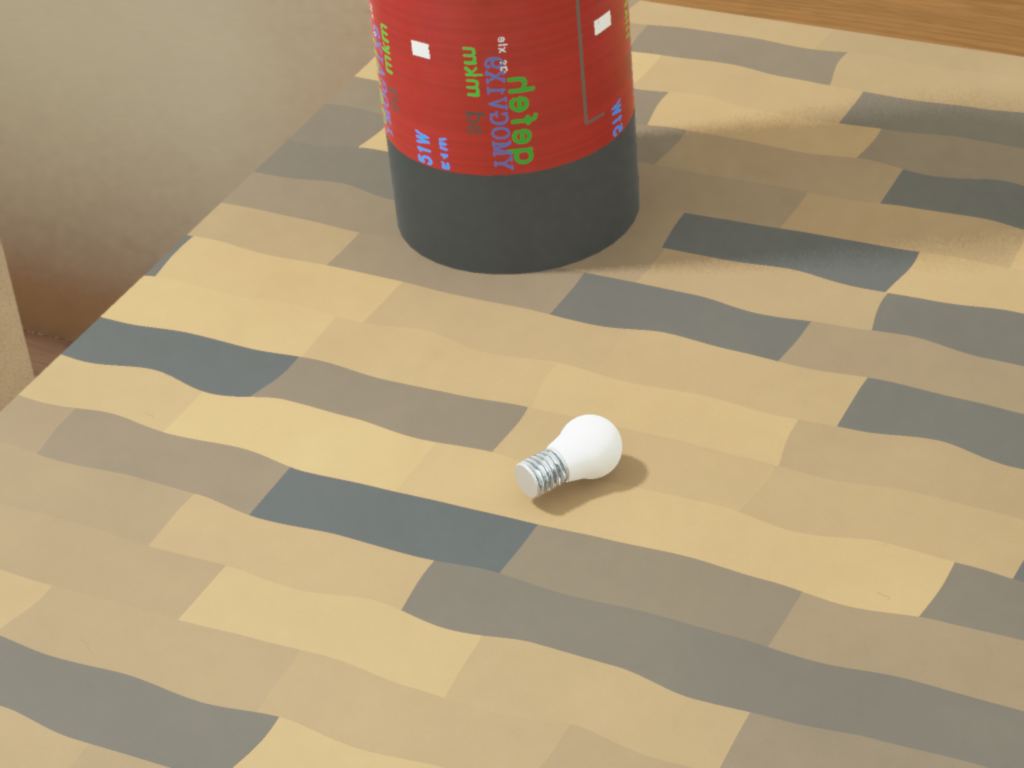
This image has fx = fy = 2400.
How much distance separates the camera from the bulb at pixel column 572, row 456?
0.721 m
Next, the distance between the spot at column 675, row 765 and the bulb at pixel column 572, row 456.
0.121 m
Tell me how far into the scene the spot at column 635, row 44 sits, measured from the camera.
0.960 m
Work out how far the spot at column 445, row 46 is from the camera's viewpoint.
0.783 m
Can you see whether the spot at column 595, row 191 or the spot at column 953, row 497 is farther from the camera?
The spot at column 595, row 191
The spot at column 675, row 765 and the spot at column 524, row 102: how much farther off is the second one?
0.159 m
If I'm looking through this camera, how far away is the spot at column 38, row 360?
2.418 m
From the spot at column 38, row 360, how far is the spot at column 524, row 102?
1.697 m
